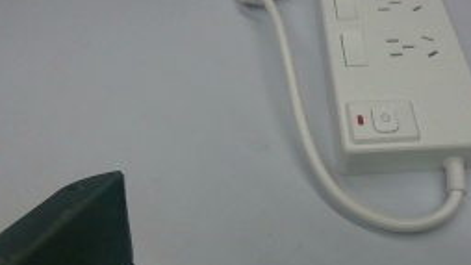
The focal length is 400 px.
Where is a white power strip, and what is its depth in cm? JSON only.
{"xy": [408, 108], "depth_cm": 22.9}
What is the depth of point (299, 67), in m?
0.283
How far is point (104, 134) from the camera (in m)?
0.256
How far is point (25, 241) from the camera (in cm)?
6.3
